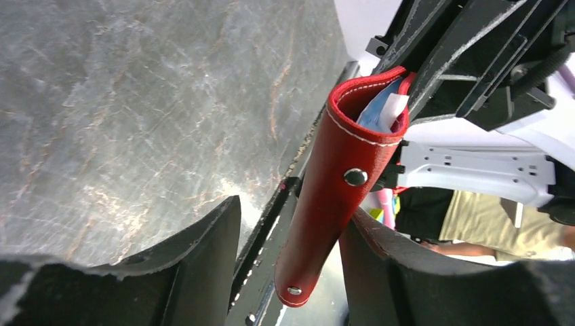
> Pushed sideways the short way to the frame's border, which border does the blue card at pixel (x=374, y=112) hit, right or left?
right
> To group a napkin with the blue card at pixel (x=374, y=112), which side of the photo, right or left, should it be placed on?
right
